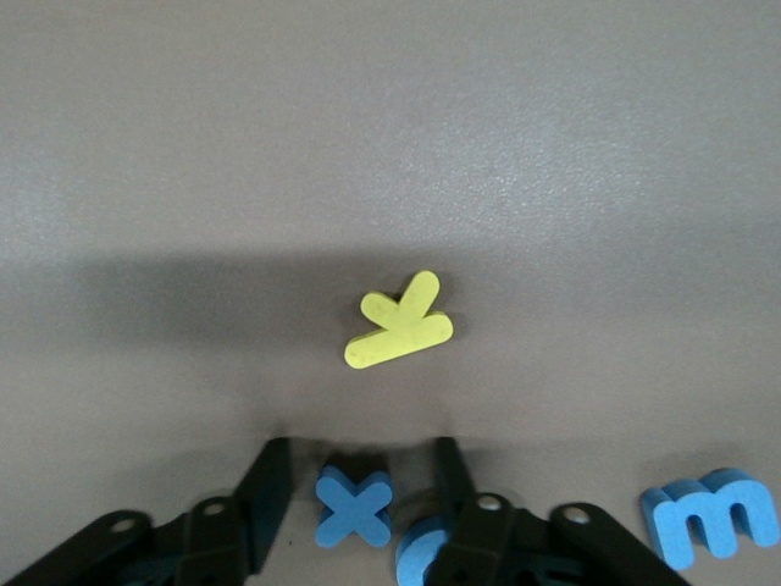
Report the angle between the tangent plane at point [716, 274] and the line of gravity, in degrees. 90
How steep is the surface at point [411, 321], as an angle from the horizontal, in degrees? 2
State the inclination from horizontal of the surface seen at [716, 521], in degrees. 1
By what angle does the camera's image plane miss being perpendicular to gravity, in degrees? 6
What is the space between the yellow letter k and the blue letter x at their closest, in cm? 3
